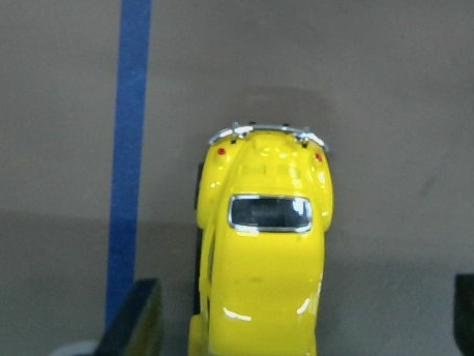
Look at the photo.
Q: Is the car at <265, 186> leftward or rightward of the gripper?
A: left
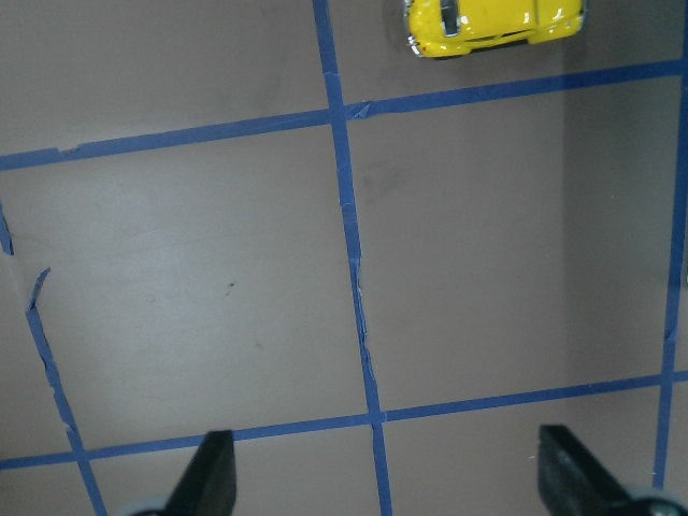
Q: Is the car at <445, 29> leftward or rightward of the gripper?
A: right
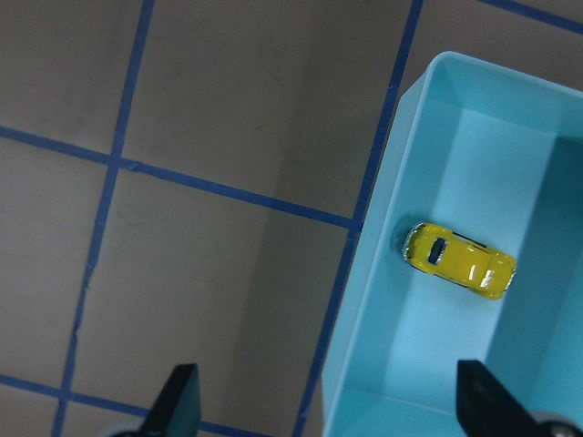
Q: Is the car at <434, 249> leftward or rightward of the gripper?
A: right
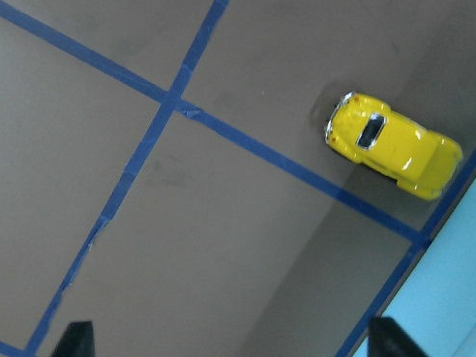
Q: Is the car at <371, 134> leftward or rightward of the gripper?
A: right
